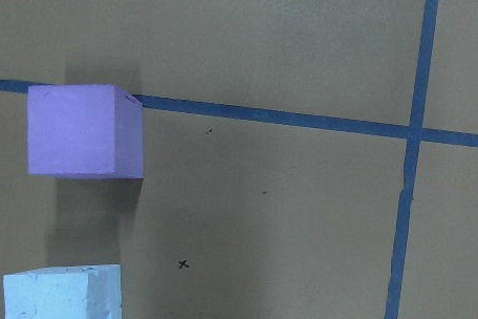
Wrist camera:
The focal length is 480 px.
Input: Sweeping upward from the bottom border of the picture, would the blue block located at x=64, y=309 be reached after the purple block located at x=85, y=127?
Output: no
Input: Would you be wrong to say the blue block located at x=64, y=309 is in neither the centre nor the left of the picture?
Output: yes
